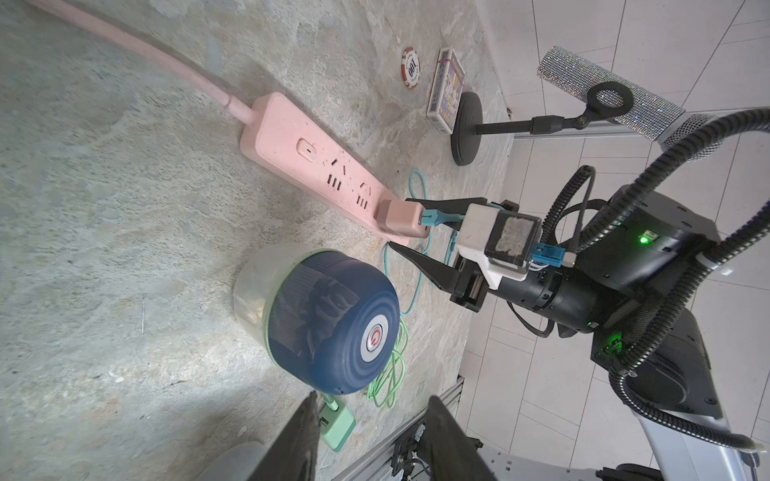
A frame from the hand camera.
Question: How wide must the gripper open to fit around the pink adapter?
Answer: Approximately 0.032 m.

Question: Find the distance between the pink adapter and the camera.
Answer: Approximately 0.265 m.

